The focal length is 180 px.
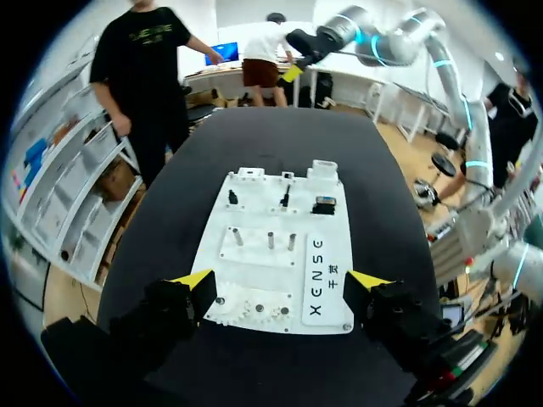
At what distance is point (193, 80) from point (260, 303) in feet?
10.539

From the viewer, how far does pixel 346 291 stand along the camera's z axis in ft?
0.341

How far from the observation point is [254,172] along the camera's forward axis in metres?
0.362

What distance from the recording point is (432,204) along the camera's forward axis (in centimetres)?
121.1

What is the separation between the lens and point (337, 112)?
66.9 centimetres

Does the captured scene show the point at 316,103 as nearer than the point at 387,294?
No

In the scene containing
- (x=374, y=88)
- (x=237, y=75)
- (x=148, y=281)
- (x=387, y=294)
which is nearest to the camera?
(x=387, y=294)

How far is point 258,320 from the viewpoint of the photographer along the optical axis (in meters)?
0.202

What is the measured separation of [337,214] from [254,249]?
163mm

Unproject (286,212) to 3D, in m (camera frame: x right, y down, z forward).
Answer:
(0.012, 0.009, 0.325)

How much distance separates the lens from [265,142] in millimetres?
493

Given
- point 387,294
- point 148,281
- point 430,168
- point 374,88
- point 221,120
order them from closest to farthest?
point 387,294 → point 148,281 → point 221,120 → point 430,168 → point 374,88

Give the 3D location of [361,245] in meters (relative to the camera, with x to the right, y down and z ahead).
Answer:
(0.142, 0.066, 0.281)

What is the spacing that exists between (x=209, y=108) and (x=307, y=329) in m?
1.425

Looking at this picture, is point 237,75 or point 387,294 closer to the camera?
point 387,294

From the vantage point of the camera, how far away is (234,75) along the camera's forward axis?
2.157m

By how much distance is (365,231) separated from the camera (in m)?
0.299

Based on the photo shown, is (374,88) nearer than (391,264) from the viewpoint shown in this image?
No

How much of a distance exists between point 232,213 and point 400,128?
2941 mm

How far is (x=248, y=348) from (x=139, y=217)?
0.356 meters

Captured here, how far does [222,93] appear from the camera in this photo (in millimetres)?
2412

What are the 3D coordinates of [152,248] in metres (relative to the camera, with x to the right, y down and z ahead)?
(-0.246, 0.080, 0.274)

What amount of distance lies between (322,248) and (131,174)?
1.685m
